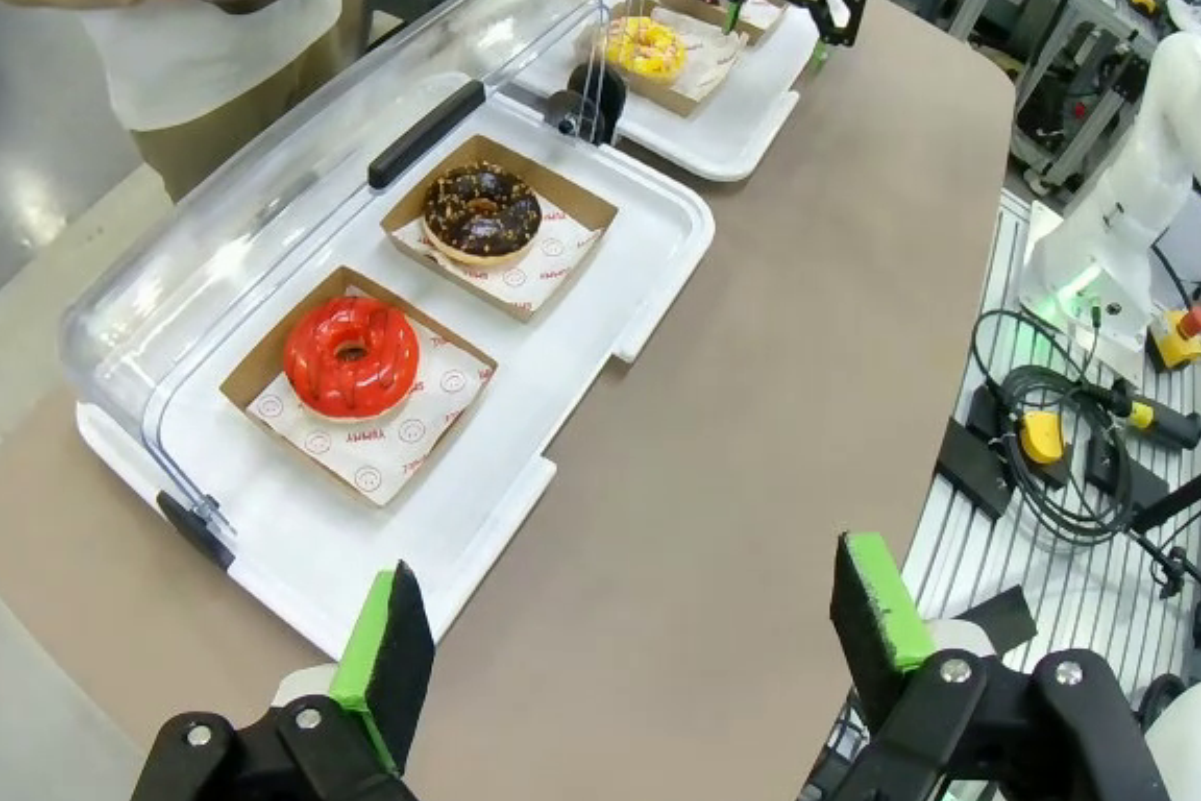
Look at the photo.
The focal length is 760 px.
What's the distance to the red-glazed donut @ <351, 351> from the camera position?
19.6 inches.
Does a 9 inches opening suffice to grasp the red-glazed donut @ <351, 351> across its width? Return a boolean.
True
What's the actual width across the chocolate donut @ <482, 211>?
About 3.5 inches across.
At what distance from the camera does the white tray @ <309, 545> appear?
Close to 17.8 inches.
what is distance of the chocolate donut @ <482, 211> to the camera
The chocolate donut @ <482, 211> sits about 22.7 inches away.
